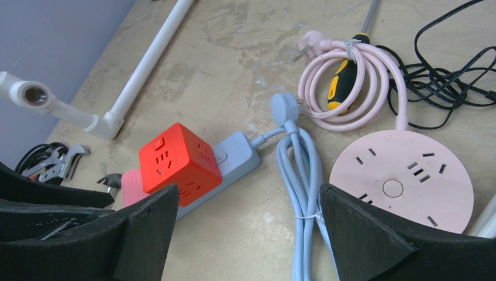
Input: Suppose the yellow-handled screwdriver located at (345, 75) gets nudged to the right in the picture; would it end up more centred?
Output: No.
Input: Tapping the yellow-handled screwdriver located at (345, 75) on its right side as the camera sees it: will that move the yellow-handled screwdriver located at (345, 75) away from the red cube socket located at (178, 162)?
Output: No.
